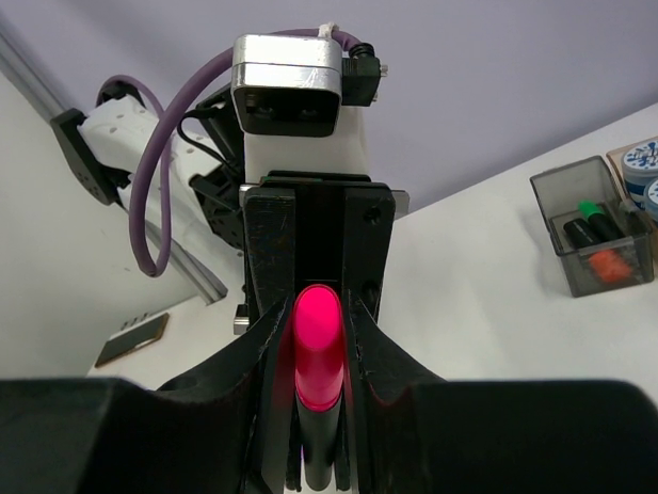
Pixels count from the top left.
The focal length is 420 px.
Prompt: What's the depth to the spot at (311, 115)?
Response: Depth: 17.3 centimetres.

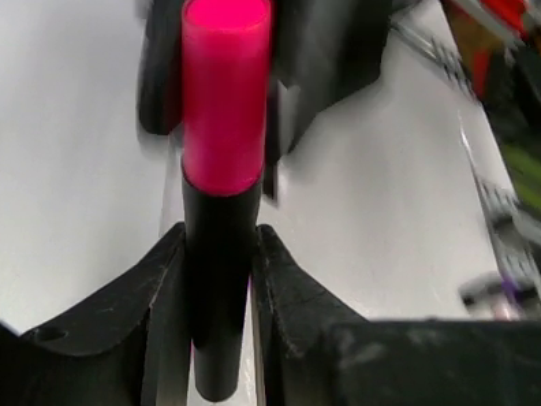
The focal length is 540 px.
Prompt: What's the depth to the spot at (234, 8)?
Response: Depth: 8.1 centimetres.

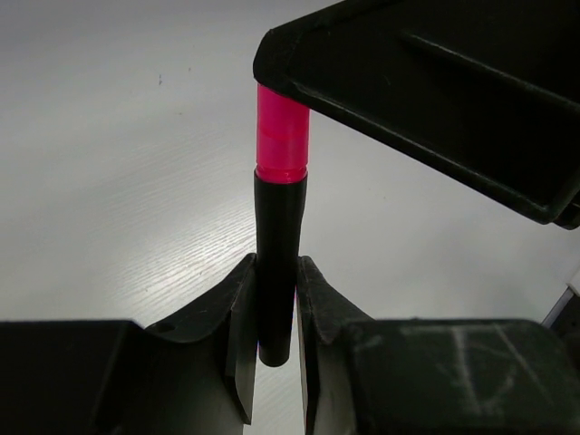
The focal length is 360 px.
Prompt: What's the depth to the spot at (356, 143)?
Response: Depth: 48.5 centimetres.

